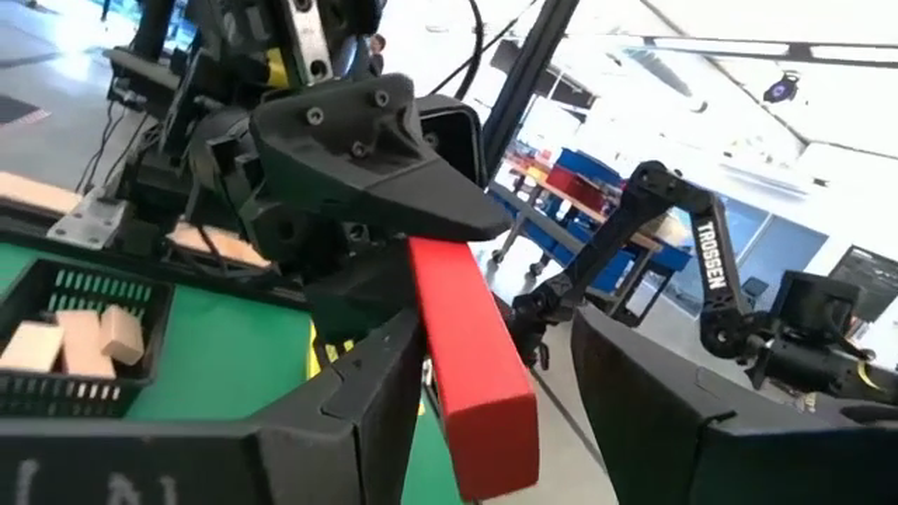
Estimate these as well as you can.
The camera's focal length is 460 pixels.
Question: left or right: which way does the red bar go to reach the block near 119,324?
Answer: left

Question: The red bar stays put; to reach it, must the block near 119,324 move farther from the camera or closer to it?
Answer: closer

